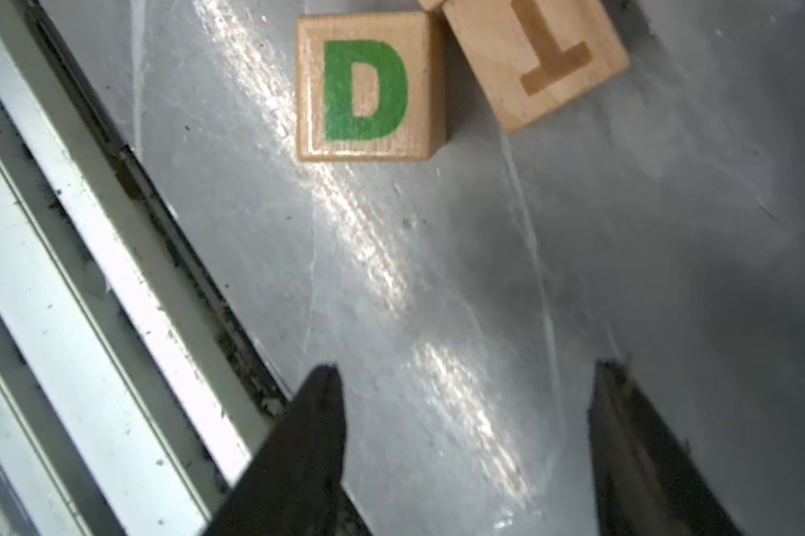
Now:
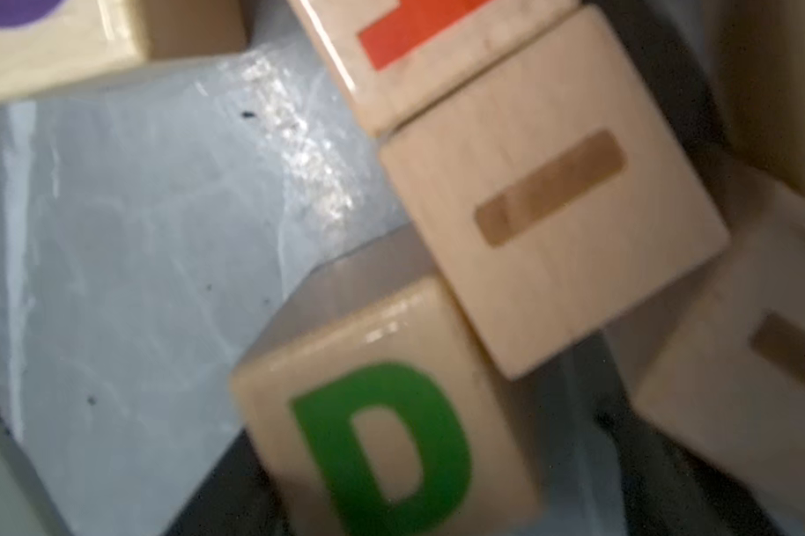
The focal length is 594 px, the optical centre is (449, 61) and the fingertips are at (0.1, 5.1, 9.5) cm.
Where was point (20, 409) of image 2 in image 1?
[140, 138]
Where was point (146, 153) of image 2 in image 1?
out of view
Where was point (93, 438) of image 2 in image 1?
[189, 153]
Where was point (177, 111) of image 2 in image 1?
out of view
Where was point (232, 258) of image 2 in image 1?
[275, 25]
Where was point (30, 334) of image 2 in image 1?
[147, 88]
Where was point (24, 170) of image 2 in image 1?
out of view
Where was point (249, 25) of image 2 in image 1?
out of view
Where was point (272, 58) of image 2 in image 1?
out of view
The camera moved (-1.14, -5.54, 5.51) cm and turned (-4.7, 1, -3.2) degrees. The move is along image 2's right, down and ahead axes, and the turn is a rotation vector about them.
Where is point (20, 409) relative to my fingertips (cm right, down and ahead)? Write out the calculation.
In image 1: (140, 138)
Lens distortion: small
Corrected for the turn = (140, 138) rotated by (4.7, -1, 3.2) degrees = (126, 72)
Parallax in y = 72 - 409 = -337 px
Pixels from centre = 72 - 61 = 11 px
Depth = (focal length × move down - pixels from centre × move ahead) / parallax = (594 × (-5.54) - 11 × 5.51) / (-337) = (-3290.76 - 60.61) / (-337) = -3351.37 / (-337) = 9.9 cm
Right of the camera ≈ -7.2 cm
Down from the camera ≈ 5.5 cm
From the fingertips = (right, down, depth) - fingertips = (-7.2, 5.5, 9.9) - (0.1, 5.1, 9.5) = (-7.3, 0.4, 0.4) cm
Between the fingers? no
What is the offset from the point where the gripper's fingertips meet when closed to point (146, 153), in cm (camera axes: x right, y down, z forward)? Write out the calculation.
In image 1: out of view, so can't triangulate
Depth ≈ 10.0 cm
Right of the camera = (x - centre x) × depth / focal length = (146 - 449) × 10.0 / 594 = -5.1 cm
Down from the camera = (y - centre y) × depth / focal length = (153 - 61) × 10.0 / 594 = 1.5 cm
From the fingertips = (right, down, depth) - fingertips = (-5.1, 1.5, 10.0) - (0.1, 5.1, 9.5) = (-5.2, -3.6, 0.5) cm
Between the fingers? no
